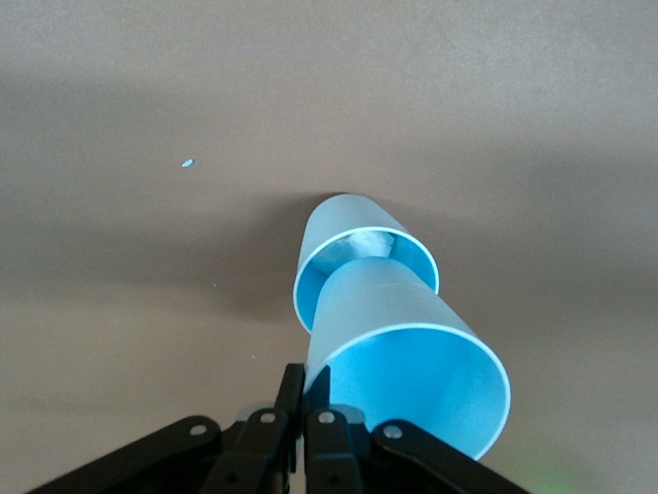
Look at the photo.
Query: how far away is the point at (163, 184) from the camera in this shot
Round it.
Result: 26 centimetres
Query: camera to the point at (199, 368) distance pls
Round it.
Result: 32 centimetres
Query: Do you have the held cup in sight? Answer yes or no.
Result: Yes
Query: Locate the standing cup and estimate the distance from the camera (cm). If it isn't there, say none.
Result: (355, 242), 26 centimetres
